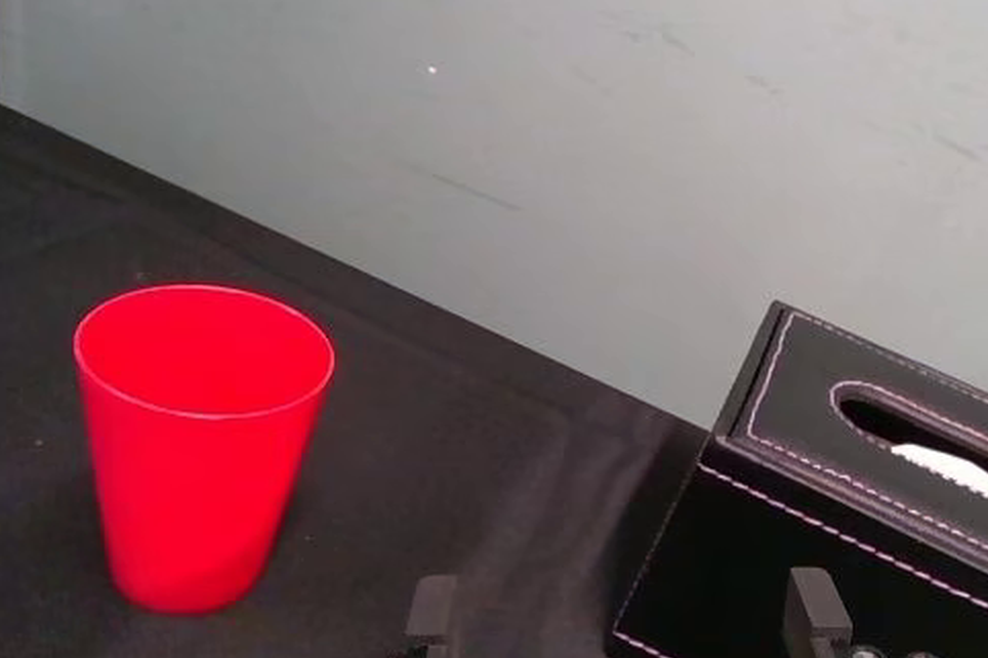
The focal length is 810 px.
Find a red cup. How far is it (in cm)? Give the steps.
Pixel: (206, 378)
Edge pixels: (193, 285), (242, 593)
Span in pixels = sqrt((242 - 193)^2 + (593 - 285)^2) = 312 px
Physical span: about 9.3 cm
Depth = focal length * physical span / span in pixels = 810 * 9.3 / 312 = 24.1 cm
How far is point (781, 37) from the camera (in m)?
0.599
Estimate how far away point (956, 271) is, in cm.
62.4
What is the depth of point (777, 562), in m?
0.234
